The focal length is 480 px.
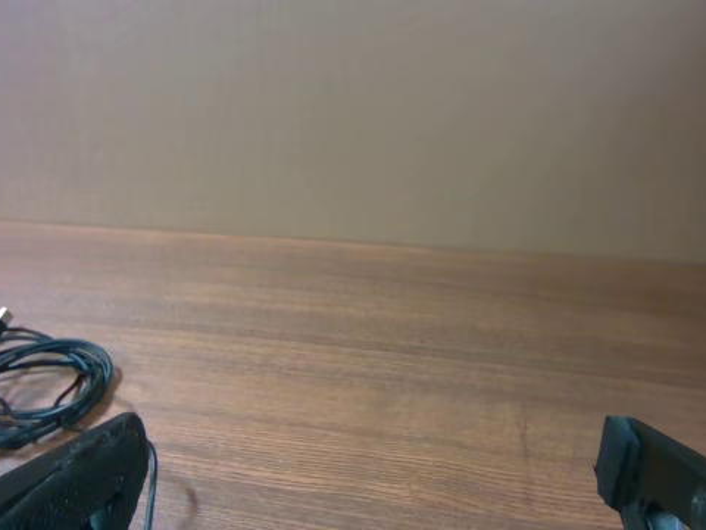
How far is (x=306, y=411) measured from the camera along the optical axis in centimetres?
35.6

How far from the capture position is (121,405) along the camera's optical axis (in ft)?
1.203

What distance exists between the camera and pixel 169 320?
472mm

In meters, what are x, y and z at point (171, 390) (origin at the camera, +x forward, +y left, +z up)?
(0.381, 0.141, -0.098)

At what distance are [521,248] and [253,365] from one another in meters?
0.373

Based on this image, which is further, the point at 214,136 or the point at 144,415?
the point at 214,136

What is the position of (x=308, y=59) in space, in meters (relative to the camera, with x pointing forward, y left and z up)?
(0.547, 0.051, 0.235)

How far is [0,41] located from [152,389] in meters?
0.511

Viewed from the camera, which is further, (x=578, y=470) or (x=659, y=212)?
(x=659, y=212)

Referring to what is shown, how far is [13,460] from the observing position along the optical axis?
0.323 meters

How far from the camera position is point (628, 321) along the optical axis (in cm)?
45.2

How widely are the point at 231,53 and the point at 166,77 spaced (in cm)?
9.0

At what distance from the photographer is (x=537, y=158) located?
0.549m

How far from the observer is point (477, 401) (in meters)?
0.360

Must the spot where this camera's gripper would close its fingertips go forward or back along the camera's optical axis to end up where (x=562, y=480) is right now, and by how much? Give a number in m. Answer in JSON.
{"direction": "forward", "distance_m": 0.199}

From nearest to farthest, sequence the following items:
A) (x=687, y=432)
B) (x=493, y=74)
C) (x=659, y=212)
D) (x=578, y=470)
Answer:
(x=578, y=470) < (x=687, y=432) < (x=493, y=74) < (x=659, y=212)

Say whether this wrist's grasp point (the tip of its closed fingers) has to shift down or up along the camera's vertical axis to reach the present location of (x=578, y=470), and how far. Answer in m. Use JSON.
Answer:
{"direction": "down", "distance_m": 0.099}

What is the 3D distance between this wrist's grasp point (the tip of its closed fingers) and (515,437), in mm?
269

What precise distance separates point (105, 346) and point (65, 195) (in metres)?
0.355

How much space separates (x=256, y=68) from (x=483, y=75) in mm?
261

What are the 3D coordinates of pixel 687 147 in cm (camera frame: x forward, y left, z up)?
(51.2, -37.8, 13.2)

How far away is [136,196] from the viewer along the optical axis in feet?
2.196

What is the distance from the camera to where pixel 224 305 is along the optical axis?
1.627 ft

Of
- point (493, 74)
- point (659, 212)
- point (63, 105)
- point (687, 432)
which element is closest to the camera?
point (687, 432)

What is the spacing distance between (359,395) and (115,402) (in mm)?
184

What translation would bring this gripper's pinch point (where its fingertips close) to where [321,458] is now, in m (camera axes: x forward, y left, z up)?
(0.221, 0.026, -0.093)

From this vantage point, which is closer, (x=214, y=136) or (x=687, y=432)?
(x=687, y=432)
